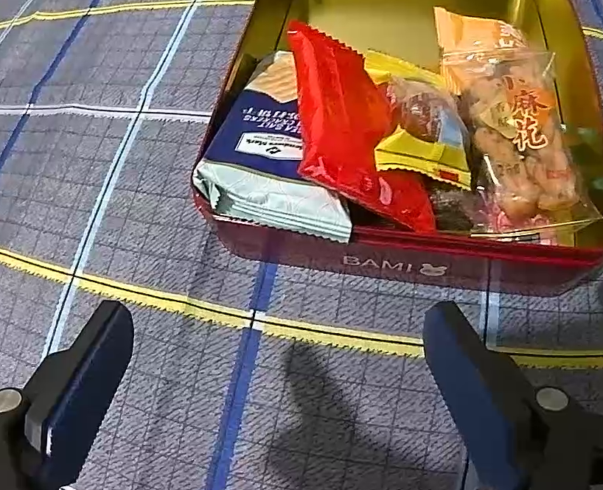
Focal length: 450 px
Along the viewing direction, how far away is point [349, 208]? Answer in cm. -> 16.2
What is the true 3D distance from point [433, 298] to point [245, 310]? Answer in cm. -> 8.5
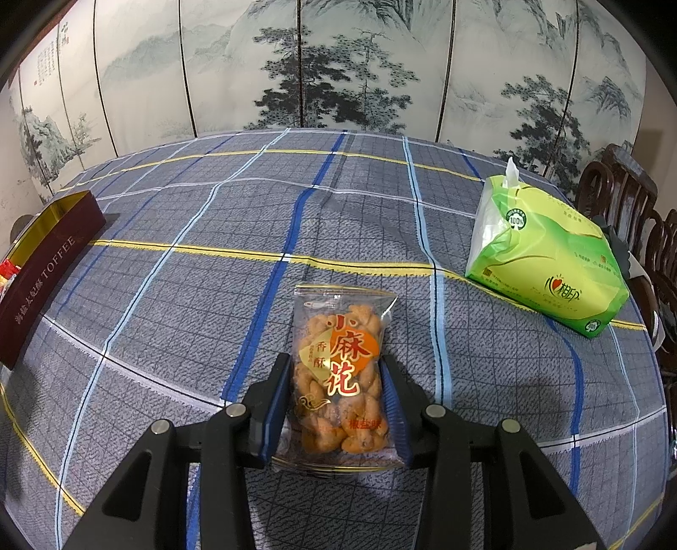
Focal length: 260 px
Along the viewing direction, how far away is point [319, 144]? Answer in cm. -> 34.0
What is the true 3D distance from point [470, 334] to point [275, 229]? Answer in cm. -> 15.8
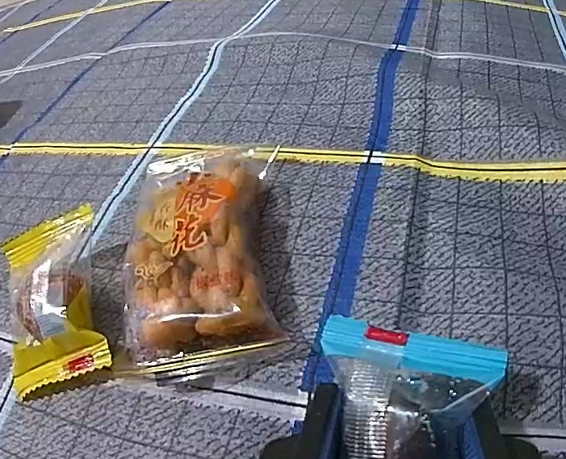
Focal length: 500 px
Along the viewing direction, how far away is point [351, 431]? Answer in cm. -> 10.0
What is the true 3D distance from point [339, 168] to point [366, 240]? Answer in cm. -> 4.0
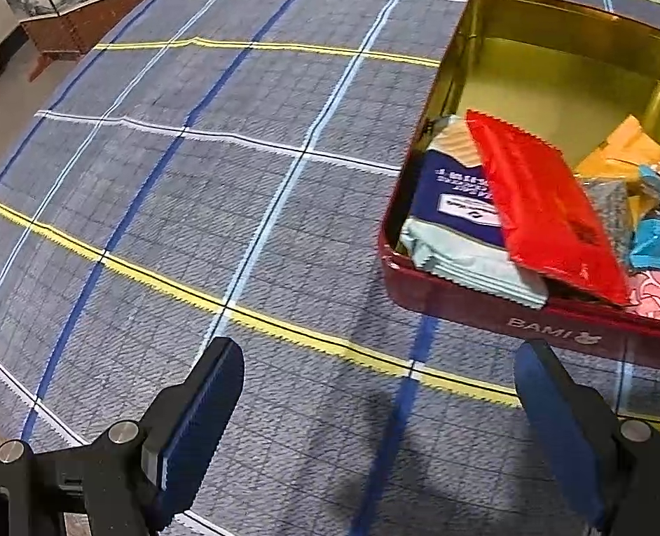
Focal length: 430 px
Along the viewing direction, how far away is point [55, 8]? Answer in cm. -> 131.0
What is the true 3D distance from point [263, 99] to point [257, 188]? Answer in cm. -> 8.2
